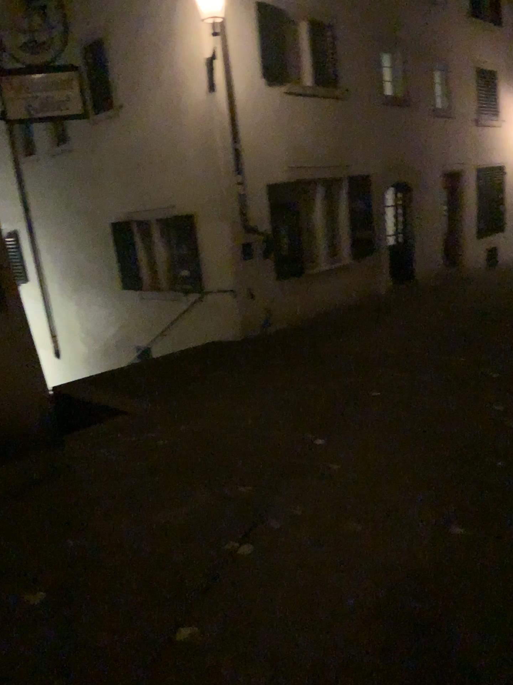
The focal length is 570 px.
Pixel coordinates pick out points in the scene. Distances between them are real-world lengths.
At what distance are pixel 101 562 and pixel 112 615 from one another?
50cm

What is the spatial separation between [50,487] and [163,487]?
85cm

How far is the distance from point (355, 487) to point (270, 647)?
1.69m

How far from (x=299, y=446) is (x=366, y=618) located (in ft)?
7.73

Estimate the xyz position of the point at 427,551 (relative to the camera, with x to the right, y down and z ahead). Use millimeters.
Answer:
(899, 1127, 2957)

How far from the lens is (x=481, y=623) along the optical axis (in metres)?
2.34

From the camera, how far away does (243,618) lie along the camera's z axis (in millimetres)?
2578

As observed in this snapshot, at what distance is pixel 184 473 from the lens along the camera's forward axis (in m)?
4.39

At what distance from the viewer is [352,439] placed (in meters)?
4.85

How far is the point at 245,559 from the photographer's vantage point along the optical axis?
3092 millimetres

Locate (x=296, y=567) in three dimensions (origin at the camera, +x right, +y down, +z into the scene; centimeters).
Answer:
(22, 121, 296)

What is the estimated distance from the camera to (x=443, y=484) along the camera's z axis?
377 cm

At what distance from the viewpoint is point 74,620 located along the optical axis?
2.61m

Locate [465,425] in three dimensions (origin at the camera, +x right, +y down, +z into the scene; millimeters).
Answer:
(1760, 759, 4758)

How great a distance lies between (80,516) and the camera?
369 cm

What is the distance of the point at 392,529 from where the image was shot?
324 centimetres
